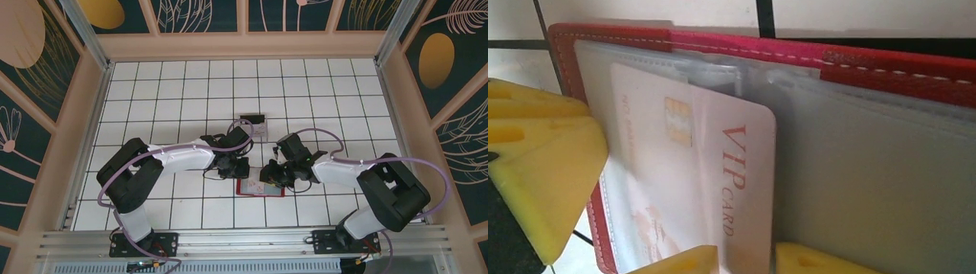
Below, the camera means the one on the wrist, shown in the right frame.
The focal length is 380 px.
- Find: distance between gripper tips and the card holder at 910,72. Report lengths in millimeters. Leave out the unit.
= 60
